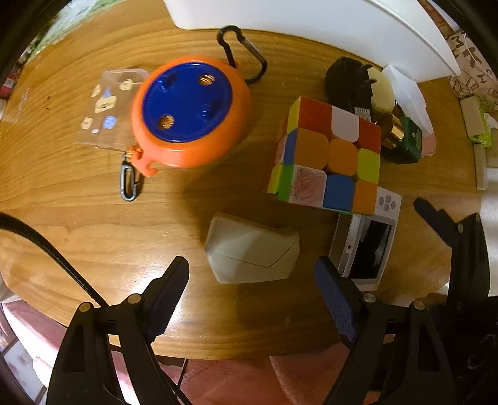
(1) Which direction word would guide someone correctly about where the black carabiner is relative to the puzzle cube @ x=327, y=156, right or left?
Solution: left
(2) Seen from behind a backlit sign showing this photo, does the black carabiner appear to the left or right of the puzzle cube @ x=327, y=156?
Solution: right
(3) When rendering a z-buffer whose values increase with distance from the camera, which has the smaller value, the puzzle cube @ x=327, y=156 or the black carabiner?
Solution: the puzzle cube
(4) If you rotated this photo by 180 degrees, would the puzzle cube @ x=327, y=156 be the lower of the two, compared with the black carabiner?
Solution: no
